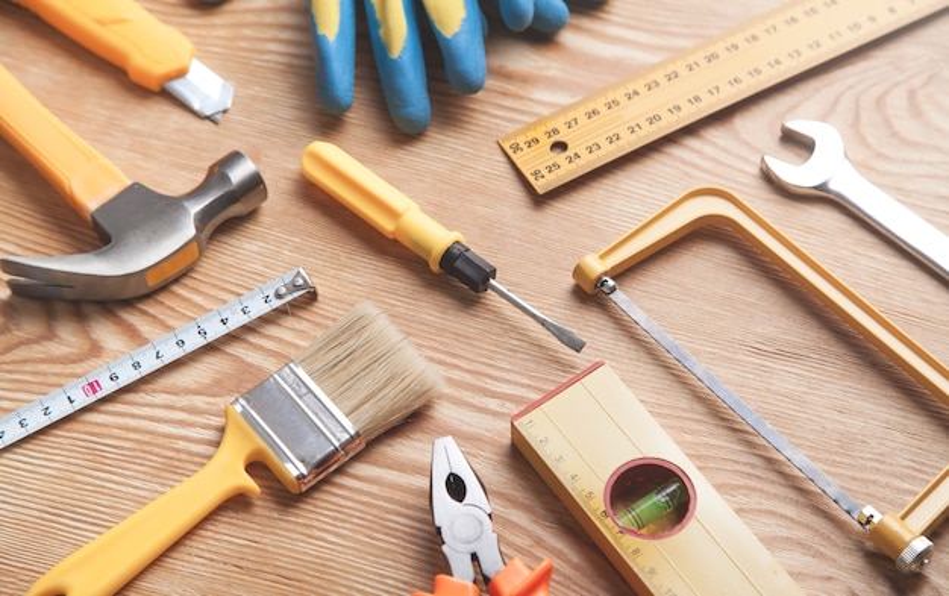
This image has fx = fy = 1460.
Operator: Depth to the metal ferrule on brush near (299, 425), please.
A: 11 inches
B: 6 inches
C: 23 inches
Robot: C
Operator: Tell me the distance from the camera to point (617, 211).
A: 12 inches
B: 26 inches
Robot: B
Operator: How far back from the lens is the pliers jaw near (463, 514)?
A: 41 inches
B: 22 inches
Robot: B
Operator: What's the z-distance of the paint brush bristle near (370, 370) from the camera?
A: 12 inches
B: 95 inches
C: 47 inches
D: 23 inches
Robot: D
Operator: What's the depth of the open-end wrench jaw near (814, 164) in this frame?
A: 26 inches
B: 46 inches
Robot: A
Operator: I want to know how far point (59, 317) is from the camera.
A: 12 inches
B: 24 inches
Robot: B
Operator: How far is point (488, 229) from where the picture was taken?
A: 49 inches
B: 25 inches
C: 13 inches
Robot: B
Operator: i need the depth for point (864, 390)
A: 142 inches
B: 24 inches
C: 43 inches
D: 78 inches
Robot: B
